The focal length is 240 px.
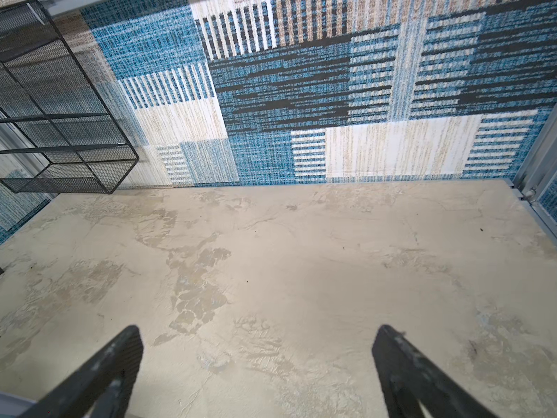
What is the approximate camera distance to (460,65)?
15.28 inches

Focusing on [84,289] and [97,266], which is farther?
[97,266]

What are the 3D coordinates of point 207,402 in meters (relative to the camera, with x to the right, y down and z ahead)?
(-0.084, 0.213, 0.277)

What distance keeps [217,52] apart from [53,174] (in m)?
0.583

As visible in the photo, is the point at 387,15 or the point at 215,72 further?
the point at 215,72

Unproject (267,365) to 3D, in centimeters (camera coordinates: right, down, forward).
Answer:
(-1.5, 18.1, 29.7)

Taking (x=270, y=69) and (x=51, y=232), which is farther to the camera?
(x=51, y=232)

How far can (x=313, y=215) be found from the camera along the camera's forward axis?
465 mm

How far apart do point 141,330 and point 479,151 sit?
64.3 centimetres

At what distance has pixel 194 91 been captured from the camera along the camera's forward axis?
1.542ft

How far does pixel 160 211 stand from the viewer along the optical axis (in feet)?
1.790

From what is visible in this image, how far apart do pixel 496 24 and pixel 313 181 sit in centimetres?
35.4

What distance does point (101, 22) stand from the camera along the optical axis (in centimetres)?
40.8

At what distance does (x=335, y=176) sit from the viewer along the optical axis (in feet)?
1.791

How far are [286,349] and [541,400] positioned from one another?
24.7 centimetres

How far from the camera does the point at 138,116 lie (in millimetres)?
523

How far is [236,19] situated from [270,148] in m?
0.225

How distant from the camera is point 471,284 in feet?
1.104

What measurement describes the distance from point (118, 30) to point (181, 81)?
0.434 ft

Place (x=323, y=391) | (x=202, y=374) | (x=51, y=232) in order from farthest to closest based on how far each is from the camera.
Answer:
(x=51, y=232), (x=202, y=374), (x=323, y=391)

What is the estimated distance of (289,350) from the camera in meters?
0.306

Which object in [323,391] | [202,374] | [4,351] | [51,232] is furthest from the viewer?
[51,232]

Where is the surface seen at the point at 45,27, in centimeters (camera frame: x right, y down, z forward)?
(-40.6, -29.6, 37.7)
